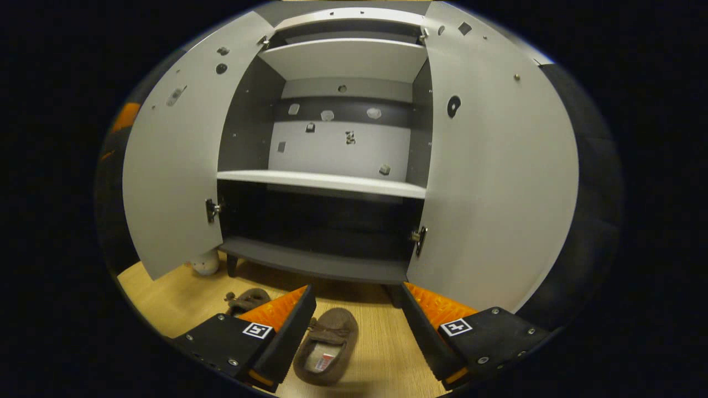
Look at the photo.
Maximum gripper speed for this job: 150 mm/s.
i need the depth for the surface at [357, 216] 62.4 centimeters
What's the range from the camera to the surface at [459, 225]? 19.2 centimeters
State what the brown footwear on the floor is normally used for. It is normally worn on the feet to protect them and keep them comfortable.
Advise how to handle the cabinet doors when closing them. Swing each door shut slowly and gently so that it doesn't slam or strain its hinges.
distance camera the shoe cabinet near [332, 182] 31.9 centimeters
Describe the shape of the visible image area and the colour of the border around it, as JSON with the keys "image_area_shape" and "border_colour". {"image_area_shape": "rounded", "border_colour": "black"}
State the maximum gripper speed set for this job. The maximum gripper speed set for this job is 150 mm/s.
